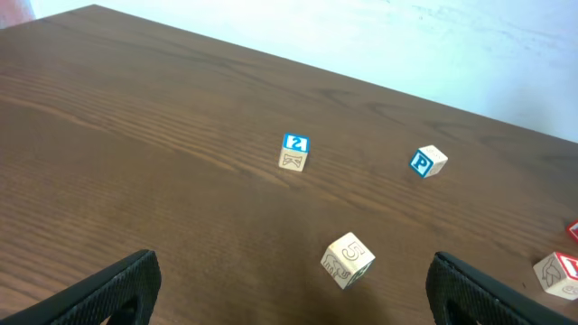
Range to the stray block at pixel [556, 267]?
About 11.1 inches.
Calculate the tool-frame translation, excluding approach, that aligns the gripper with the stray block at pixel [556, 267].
Right by 10.2 inches and down by 5.6 inches.
